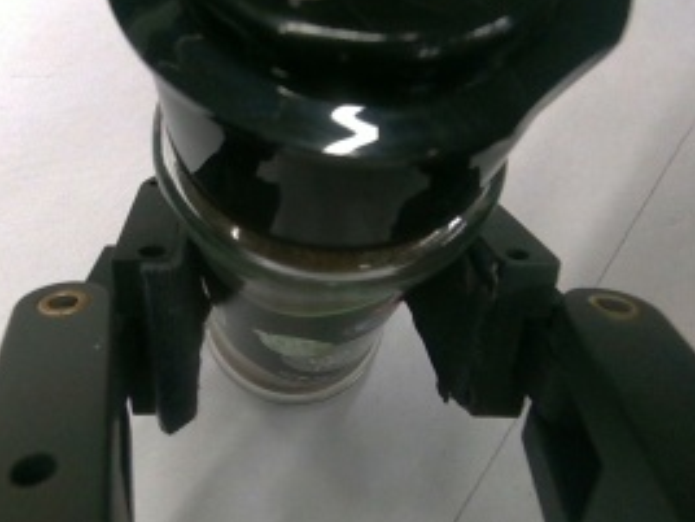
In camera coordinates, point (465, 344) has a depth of 3 in.
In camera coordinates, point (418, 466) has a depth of 5 in.
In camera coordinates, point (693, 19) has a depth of 8 in.
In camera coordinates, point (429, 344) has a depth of 3 in.
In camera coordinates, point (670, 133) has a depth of 7 in.
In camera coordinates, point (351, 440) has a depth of 5 in.
